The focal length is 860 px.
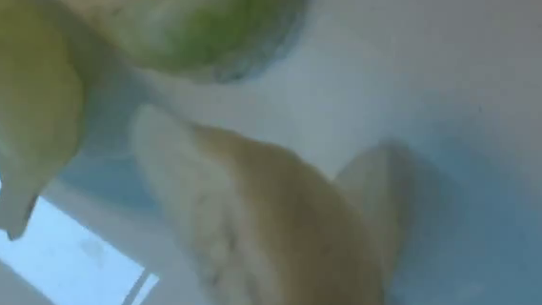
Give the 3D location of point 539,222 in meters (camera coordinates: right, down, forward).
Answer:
(0.054, 0.014, 0.173)

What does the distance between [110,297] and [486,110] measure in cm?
9.4

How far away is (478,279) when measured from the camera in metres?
0.178

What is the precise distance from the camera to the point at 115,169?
18.6 centimetres

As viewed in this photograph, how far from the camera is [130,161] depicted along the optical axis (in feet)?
0.605

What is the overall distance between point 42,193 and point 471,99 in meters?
0.094

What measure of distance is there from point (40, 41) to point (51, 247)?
0.051 m

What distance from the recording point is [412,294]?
0.182 meters

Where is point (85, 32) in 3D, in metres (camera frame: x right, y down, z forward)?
(-0.038, -0.024, 0.176)

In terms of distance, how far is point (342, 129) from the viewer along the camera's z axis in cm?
17.4

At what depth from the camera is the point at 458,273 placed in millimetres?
178

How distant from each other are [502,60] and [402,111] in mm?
21

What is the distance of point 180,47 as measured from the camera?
16.5 cm

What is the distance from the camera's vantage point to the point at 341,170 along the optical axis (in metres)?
0.176

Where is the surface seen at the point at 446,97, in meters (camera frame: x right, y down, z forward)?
(0.034, -0.011, 0.169)

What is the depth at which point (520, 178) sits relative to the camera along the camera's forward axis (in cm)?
17.1

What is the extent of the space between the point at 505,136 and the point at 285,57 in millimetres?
46

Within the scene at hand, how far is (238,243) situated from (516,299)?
3.48 inches
